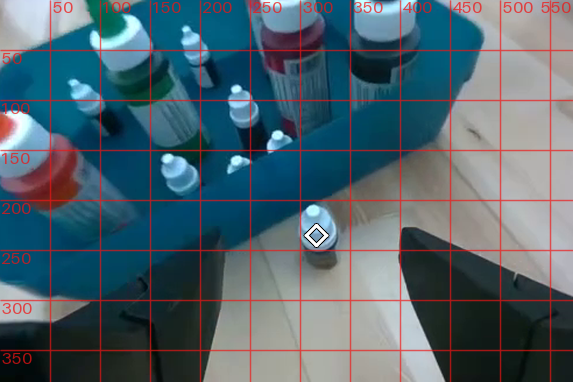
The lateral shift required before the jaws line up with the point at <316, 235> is 0.7 centimetres to the right.
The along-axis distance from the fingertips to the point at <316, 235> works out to 5.7 centimetres.
